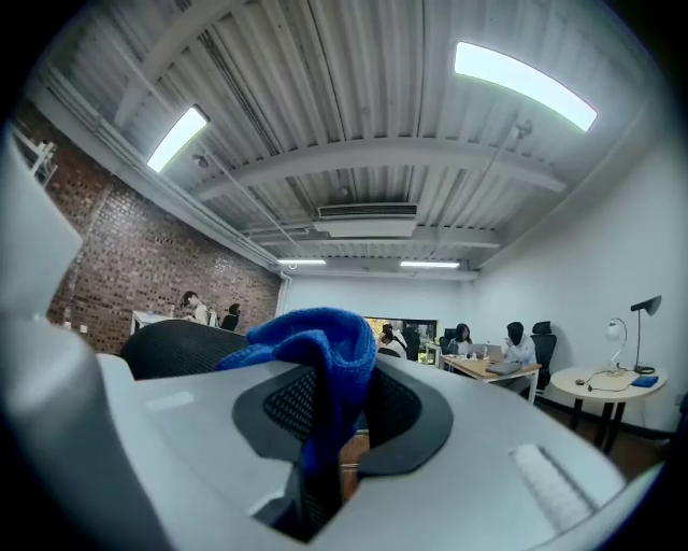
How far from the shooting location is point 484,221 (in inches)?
89.81

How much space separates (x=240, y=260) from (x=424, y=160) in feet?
13.424

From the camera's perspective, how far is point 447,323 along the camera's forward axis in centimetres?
378.0

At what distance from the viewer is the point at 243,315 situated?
11.961ft

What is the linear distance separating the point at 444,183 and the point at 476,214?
3.190ft

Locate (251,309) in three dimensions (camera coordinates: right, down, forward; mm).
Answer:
(-2522, 975, 3916)

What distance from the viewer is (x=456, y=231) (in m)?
2.614

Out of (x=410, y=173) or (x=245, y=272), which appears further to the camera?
(x=245, y=272)

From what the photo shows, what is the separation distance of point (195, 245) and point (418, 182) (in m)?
3.873

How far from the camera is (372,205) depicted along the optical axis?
2.142 meters

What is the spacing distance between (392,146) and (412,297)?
364.7cm

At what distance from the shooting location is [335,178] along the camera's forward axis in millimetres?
2013

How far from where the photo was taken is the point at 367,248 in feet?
12.843

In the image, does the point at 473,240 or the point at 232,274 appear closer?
the point at 473,240

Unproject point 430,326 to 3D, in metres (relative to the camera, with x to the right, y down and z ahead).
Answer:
(2.227, 1.420, 3.894)

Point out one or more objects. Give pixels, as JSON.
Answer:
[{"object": "cloth", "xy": [323, 344]}]

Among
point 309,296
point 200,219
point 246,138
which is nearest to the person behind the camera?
point 246,138

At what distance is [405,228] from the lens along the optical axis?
2384mm
